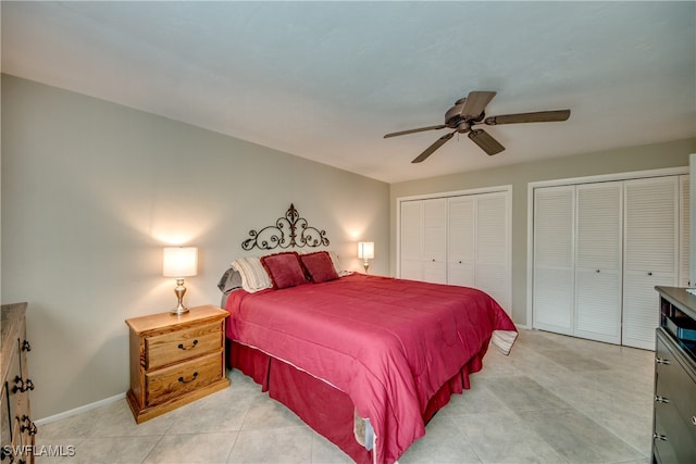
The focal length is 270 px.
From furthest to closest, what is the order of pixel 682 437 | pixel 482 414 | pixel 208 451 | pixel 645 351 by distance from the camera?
pixel 645 351
pixel 482 414
pixel 208 451
pixel 682 437

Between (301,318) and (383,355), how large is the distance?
73 cm

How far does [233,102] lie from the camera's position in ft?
7.30

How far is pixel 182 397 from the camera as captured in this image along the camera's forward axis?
2135 mm

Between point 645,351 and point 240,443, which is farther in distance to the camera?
point 645,351

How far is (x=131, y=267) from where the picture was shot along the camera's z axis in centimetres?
230

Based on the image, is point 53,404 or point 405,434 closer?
point 405,434

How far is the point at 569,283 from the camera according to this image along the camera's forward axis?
3.66 metres

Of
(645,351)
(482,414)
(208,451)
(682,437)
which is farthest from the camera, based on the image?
(645,351)

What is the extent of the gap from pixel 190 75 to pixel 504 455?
10.3 feet

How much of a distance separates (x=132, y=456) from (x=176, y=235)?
165cm

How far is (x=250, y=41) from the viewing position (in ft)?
4.95

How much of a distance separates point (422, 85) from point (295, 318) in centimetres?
194

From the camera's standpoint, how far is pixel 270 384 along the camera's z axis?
2254 mm

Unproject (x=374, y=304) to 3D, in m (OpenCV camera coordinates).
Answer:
(0.22, 0.60, 2.27)

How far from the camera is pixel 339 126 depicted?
267 cm

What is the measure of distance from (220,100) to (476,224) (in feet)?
12.7

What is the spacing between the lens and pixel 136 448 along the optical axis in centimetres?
171

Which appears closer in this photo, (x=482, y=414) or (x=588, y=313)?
(x=482, y=414)

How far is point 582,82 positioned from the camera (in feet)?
6.22

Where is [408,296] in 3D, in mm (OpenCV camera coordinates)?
(566, 601, 2561)

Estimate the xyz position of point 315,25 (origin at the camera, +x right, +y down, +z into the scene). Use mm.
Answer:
(-164, -1054, 1394)

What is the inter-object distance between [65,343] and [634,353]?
5.45m
